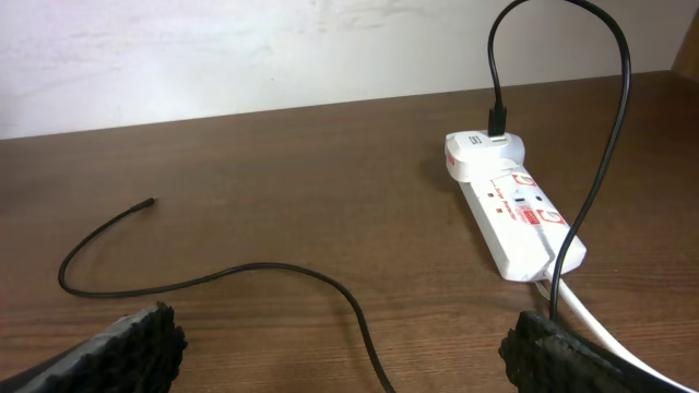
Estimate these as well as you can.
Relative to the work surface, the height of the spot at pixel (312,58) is 3 in.
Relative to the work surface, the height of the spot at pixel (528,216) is 1 in.
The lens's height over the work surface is 9 in.
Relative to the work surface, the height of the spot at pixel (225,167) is 0 in.
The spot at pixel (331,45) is 4 in above the work surface.
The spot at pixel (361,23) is 5 in above the work surface.
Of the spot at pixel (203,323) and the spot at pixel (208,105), the spot at pixel (203,323) is lower.
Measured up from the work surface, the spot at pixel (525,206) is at 1 in.
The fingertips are 6 in off the work surface.
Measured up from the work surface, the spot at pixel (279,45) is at 4 in.
